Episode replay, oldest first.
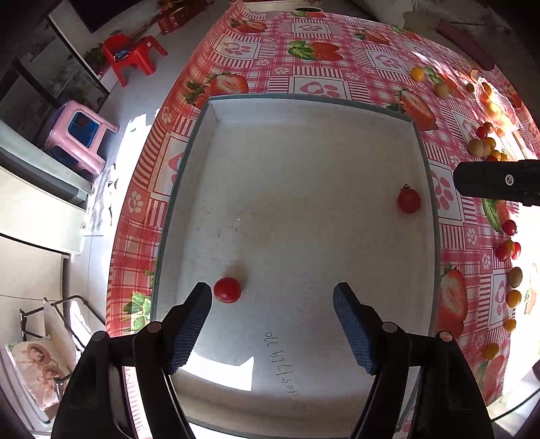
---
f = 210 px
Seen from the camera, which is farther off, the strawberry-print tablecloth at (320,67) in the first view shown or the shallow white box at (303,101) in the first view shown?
strawberry-print tablecloth
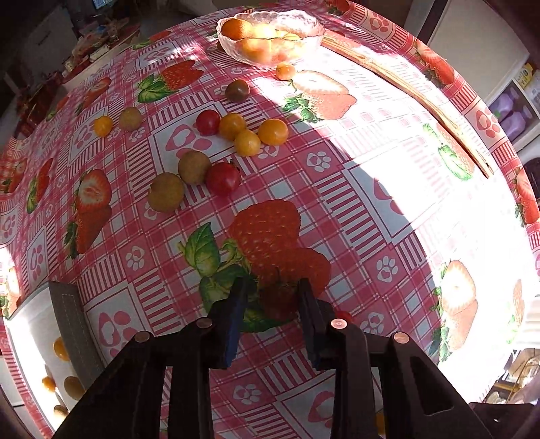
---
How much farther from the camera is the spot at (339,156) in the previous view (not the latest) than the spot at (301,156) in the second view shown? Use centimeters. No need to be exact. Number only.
3
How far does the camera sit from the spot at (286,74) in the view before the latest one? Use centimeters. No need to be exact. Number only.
22
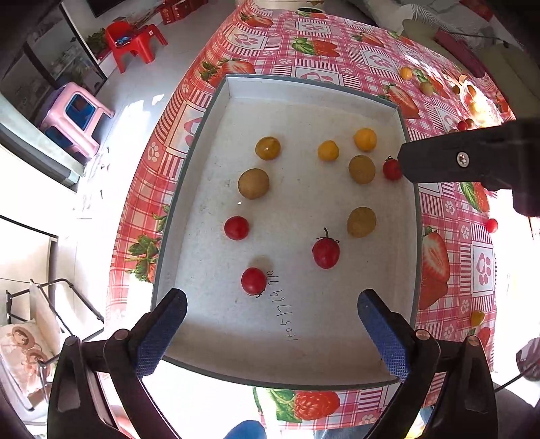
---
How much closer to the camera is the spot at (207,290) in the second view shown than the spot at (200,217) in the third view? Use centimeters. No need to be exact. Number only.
5
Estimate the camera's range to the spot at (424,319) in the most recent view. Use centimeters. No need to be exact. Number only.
16
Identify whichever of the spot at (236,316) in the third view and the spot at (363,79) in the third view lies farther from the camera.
spot at (363,79) in the third view
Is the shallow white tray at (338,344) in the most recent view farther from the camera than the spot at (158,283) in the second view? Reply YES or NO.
YES
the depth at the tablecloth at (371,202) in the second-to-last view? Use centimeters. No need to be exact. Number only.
14
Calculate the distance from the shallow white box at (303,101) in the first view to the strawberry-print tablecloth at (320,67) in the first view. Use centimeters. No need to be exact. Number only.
12
